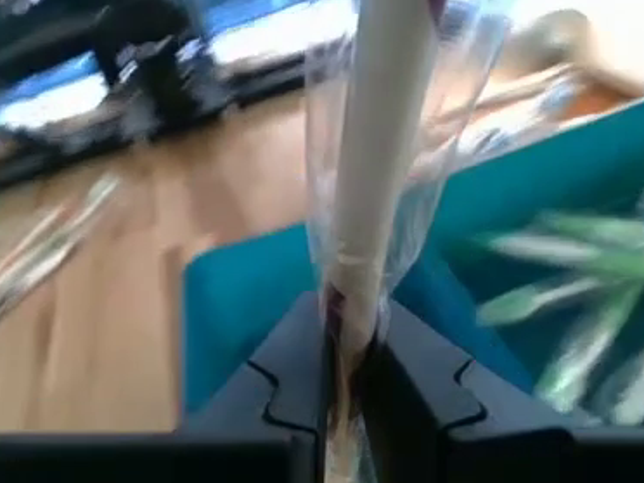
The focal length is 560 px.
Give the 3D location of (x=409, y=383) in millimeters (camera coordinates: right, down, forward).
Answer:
(11, 17, 69)

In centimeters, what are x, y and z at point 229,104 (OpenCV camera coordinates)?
(-10.5, -15.5, 62.3)

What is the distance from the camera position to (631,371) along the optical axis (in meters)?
0.278

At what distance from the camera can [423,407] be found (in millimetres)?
65

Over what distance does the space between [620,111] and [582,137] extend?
29 mm

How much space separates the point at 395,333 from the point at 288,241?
256mm

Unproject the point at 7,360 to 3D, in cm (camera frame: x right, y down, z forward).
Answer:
(-22.7, 8.6, 39.5)

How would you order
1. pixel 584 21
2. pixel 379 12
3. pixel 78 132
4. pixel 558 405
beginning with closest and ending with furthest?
pixel 379 12
pixel 558 405
pixel 584 21
pixel 78 132

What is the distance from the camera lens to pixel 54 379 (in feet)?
1.219

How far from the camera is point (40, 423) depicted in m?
0.345

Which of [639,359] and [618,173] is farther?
[618,173]

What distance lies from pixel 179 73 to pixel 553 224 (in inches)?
17.54

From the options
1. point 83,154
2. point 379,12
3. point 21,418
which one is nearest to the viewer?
point 379,12

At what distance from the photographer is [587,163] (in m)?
0.362

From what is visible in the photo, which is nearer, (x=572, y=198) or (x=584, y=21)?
(x=572, y=198)

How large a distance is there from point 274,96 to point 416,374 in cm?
61.3

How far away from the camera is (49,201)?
22.49 inches

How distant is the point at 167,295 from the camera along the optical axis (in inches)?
16.37

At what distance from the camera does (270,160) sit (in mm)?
540

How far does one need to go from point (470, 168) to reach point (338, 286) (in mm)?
277

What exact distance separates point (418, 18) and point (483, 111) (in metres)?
0.451

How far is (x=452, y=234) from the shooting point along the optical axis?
353mm

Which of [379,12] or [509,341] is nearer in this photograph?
[379,12]
